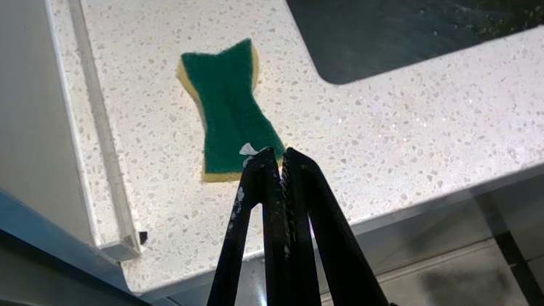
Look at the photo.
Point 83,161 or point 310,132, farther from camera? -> point 310,132
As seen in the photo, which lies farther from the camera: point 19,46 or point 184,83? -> point 184,83
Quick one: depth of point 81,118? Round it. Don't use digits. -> twenty-nine centimetres
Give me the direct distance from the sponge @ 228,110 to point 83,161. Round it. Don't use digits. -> ten centimetres
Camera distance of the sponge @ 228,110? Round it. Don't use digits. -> thirty-three centimetres
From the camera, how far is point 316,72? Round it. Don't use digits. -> thirty-five centimetres
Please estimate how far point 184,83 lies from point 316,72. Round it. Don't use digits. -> ten centimetres
